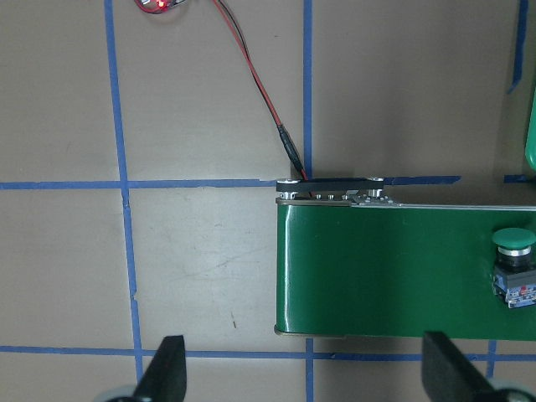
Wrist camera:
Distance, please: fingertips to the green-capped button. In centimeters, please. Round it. 35 cm
